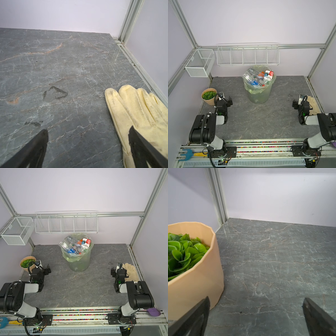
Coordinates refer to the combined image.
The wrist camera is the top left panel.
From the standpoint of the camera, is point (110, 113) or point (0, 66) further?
point (0, 66)

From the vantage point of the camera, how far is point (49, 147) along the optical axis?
0.15m

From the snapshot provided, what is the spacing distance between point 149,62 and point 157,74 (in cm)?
5.1

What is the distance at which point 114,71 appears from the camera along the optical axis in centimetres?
26.8

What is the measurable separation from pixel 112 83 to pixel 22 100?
200 millimetres

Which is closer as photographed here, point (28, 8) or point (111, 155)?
point (111, 155)

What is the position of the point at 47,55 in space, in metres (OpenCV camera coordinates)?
(-0.108, -0.081, 0.284)

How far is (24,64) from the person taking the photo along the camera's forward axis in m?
0.25

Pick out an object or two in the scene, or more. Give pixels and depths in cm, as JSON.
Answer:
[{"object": "pale yellow glove", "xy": [145, 116], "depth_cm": 17.8}]

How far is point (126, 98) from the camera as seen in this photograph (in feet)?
0.65

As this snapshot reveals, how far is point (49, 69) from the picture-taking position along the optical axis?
24.8 centimetres

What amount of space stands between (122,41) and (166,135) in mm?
400

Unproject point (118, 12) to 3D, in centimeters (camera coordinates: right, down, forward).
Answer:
(14.8, -28.2, 38.1)

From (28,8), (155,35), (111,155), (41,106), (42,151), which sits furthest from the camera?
(28,8)

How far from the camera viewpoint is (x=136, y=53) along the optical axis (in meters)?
0.39

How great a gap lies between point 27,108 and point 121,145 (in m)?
0.18

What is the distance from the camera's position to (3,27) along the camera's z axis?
0.36 meters

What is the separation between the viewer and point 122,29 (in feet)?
1.40
